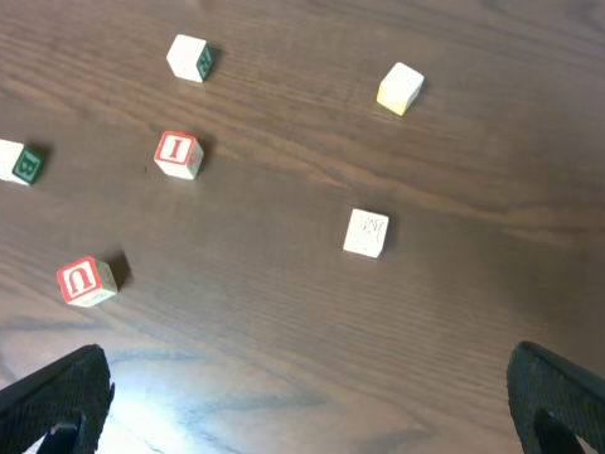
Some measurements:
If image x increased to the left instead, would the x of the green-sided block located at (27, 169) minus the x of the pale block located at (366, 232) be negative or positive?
positive
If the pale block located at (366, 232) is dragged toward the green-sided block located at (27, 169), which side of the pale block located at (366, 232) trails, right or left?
right
